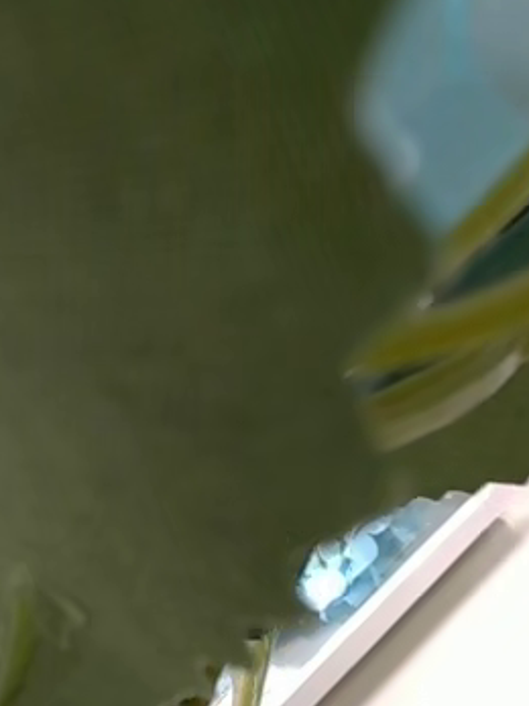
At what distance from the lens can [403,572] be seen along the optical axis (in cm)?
56.3

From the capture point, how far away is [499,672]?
1.597 ft

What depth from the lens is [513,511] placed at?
60.3 centimetres

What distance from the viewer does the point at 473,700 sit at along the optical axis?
481 millimetres

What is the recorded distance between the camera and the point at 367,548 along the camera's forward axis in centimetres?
60.6

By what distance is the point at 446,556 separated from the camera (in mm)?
569

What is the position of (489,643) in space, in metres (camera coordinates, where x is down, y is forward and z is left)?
(0.188, 0.512, -0.146)

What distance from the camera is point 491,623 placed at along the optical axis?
20.72 inches

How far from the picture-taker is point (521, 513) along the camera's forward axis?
0.59 metres

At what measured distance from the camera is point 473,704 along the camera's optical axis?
478 mm
